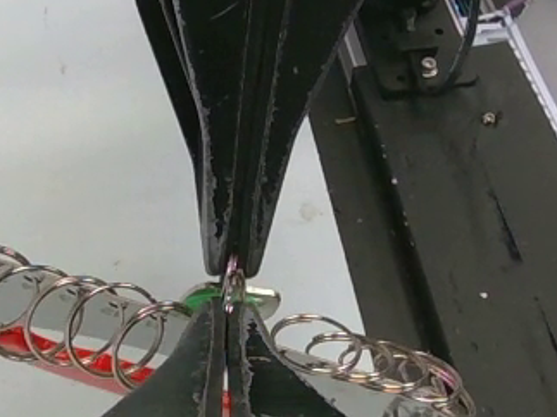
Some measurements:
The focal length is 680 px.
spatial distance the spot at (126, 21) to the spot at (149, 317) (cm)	38
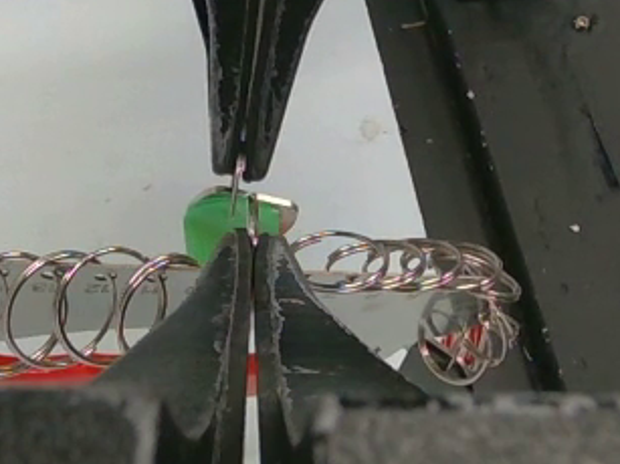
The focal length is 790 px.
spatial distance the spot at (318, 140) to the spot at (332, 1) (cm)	10
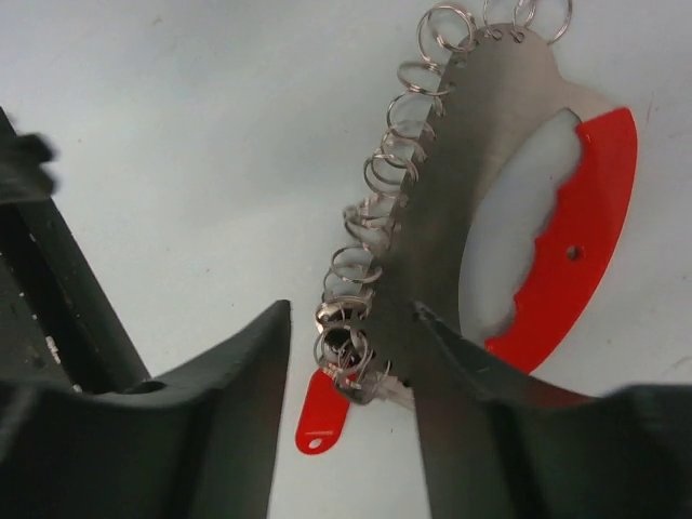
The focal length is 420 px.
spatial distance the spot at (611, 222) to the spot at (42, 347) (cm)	28
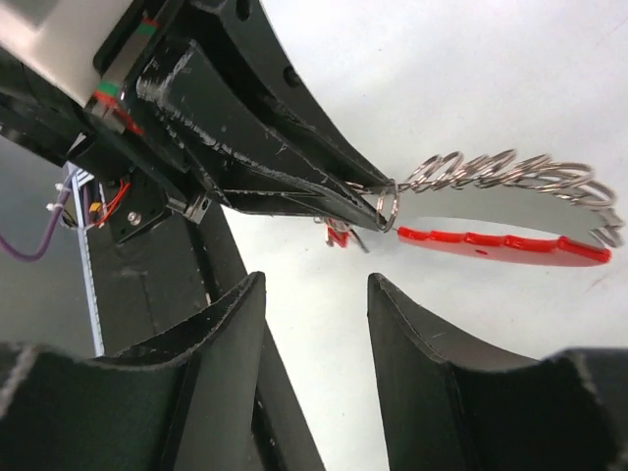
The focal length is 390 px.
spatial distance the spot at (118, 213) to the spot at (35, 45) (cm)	35
